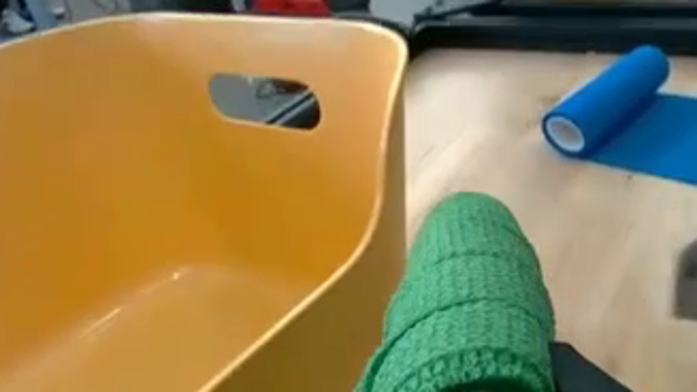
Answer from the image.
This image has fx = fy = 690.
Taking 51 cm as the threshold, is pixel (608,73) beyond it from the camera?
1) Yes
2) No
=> 2)
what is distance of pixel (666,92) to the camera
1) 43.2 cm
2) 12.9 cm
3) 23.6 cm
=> 1)
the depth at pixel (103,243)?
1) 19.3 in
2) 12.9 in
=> 2)
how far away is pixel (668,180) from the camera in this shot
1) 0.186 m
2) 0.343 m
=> 2)
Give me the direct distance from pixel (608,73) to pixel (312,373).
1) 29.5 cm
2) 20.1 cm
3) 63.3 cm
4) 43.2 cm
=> 1)
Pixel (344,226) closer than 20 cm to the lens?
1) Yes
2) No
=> 2)
